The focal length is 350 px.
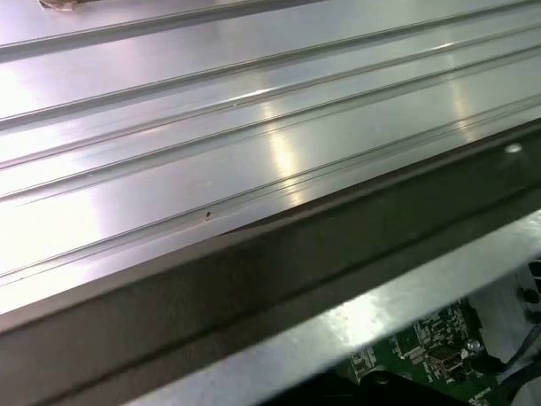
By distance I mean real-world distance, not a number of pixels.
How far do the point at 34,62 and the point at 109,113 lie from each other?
4.6 centimetres

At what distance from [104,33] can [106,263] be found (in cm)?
13.2

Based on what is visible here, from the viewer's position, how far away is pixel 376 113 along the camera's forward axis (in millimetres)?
246

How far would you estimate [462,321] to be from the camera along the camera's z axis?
0.734ft

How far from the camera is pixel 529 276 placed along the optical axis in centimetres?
25.0

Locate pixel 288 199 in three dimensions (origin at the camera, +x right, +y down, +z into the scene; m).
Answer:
(0.011, -0.002, 0.225)

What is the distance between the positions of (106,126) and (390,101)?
188mm

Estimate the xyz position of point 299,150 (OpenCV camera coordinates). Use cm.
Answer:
(1.9, -3.4, 23.0)

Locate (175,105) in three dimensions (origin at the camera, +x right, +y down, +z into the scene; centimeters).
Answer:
(-5.6, -5.8, 20.9)

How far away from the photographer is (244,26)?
0.727 feet

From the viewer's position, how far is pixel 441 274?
0.159 feet

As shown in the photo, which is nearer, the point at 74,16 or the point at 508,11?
the point at 74,16

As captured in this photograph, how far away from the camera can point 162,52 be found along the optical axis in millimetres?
208

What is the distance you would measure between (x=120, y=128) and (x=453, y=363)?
23.7 centimetres

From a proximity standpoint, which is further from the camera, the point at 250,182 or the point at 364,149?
the point at 364,149

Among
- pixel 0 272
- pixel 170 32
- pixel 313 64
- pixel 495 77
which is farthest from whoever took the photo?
pixel 495 77

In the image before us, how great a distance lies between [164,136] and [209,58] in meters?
0.056

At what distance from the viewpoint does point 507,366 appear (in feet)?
0.650

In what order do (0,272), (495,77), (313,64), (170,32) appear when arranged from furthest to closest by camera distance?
(495,77) > (313,64) > (170,32) > (0,272)

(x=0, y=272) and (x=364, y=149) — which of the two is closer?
(x=0, y=272)

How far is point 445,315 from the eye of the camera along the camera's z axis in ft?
0.726

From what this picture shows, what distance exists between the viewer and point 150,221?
0.205 meters

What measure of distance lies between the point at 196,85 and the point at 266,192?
0.255 ft
